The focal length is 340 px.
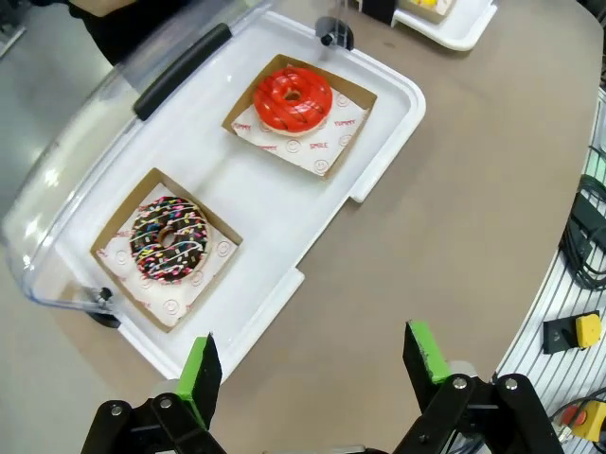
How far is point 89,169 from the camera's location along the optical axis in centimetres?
21.0

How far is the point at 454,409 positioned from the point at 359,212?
317 millimetres

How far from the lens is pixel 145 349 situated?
334 millimetres

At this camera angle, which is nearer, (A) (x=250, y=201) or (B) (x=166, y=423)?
(B) (x=166, y=423)

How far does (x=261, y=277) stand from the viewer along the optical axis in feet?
1.188

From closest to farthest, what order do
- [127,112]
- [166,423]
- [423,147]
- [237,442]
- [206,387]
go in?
[166,423], [206,387], [127,112], [237,442], [423,147]

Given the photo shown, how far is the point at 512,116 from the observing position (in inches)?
16.34

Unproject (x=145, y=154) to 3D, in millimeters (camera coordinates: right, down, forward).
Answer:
(-199, -98, 397)

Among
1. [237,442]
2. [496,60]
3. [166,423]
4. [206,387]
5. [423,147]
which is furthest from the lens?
[496,60]

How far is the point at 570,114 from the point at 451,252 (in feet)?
1.145

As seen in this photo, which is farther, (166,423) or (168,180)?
(168,180)

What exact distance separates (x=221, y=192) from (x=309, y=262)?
12.8cm

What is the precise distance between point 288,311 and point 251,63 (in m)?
0.322

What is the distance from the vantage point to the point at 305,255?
377mm

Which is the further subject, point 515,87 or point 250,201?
point 515,87

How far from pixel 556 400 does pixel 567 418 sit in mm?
54

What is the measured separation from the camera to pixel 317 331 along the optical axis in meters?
0.359

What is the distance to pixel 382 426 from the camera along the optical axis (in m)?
0.333

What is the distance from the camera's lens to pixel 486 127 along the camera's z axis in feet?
1.348

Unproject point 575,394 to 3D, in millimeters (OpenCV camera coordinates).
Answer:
(527, 316, 452)

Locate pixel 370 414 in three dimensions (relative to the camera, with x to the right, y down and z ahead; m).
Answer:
(0.076, 0.202, 0.336)

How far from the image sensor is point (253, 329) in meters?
0.338

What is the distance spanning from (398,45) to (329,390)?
47.1 centimetres
